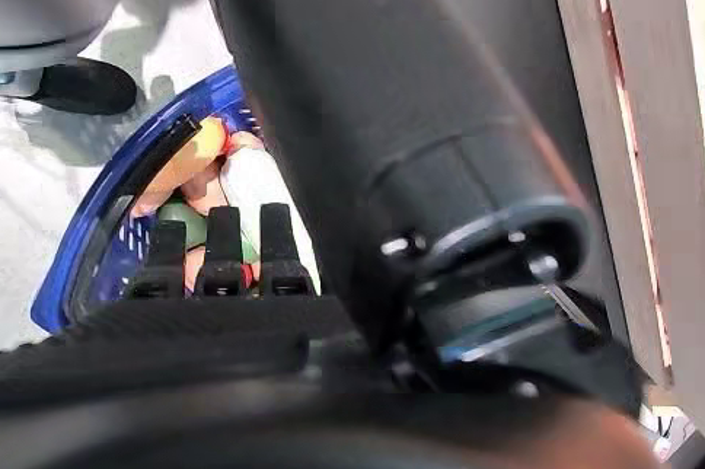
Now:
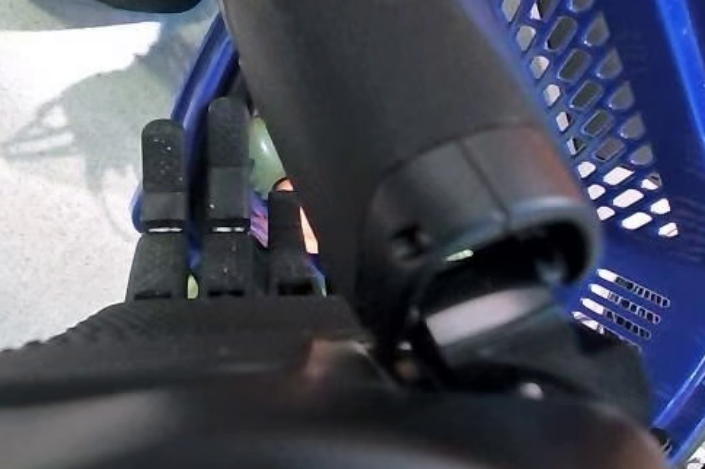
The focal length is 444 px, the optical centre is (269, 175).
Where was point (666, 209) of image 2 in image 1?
hidden
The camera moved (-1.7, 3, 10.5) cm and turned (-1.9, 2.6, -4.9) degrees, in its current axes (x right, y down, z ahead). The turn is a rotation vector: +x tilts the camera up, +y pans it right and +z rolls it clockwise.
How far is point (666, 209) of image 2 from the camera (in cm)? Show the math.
In image 1: hidden, so can't triangulate
Depth ≈ 27.4 cm
